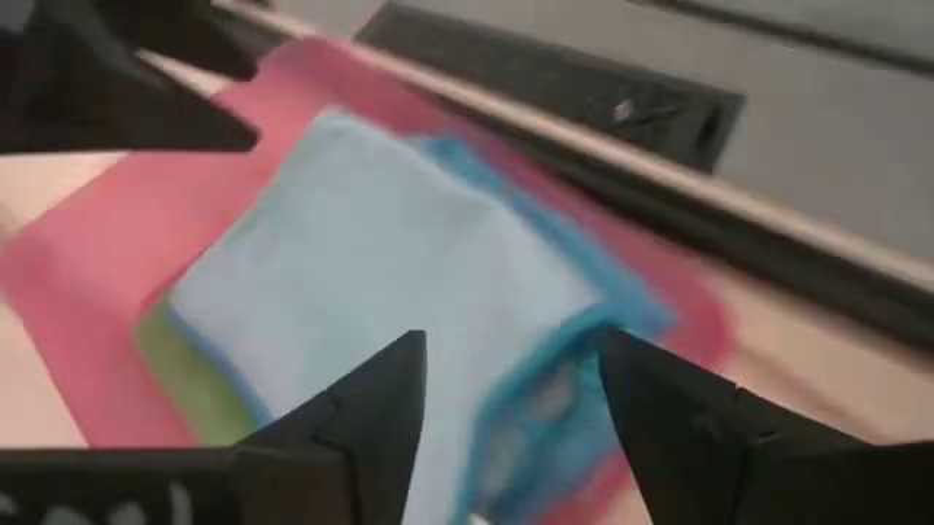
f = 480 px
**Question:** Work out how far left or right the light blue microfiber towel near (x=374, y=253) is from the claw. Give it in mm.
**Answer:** left 54 mm

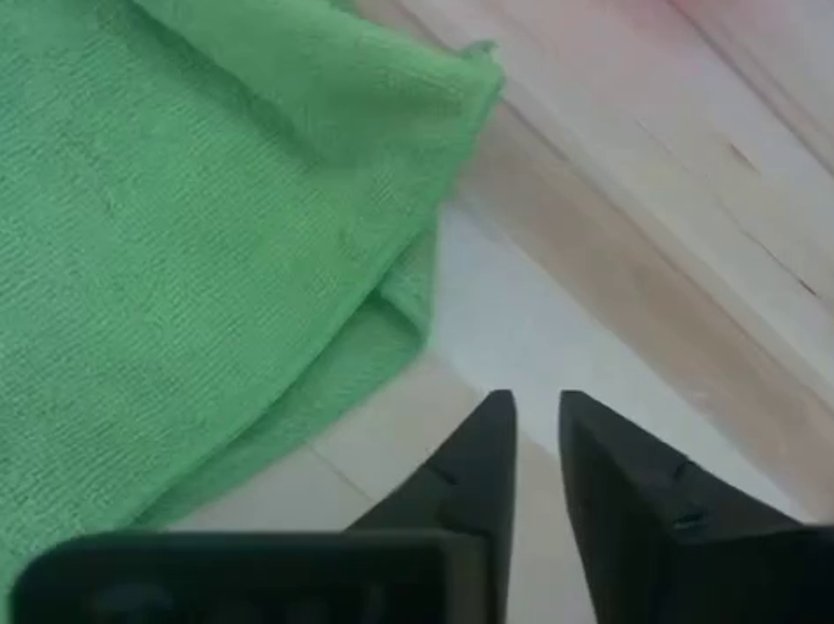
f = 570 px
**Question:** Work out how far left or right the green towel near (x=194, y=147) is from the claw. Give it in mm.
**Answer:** left 94 mm

